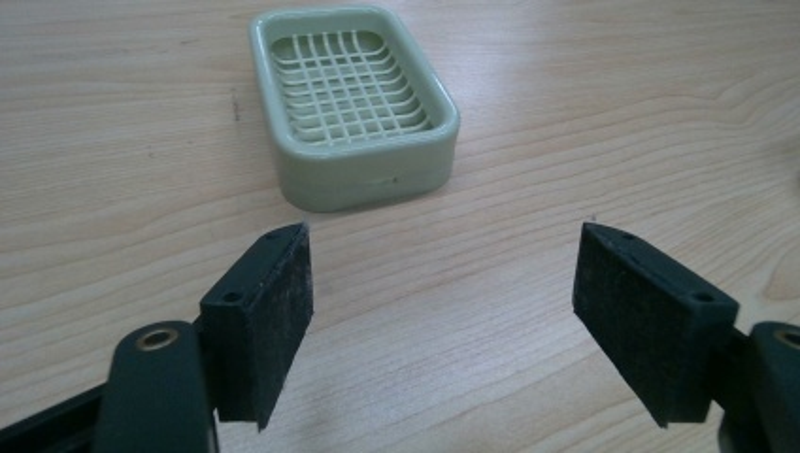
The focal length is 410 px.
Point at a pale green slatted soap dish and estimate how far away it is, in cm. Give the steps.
Location: (359, 108)
Edges: (268, 118), (440, 84)
Apparent size = sqrt((440 - 268)**2 + (118 - 84)**2) = 175 px
Real size ~ 8.3 cm
Distance = focal length * real size / apparent size = 410 * 8.3 / 175 = 19.4 cm
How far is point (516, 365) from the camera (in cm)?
15.5
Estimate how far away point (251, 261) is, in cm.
8.0
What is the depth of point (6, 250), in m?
0.16
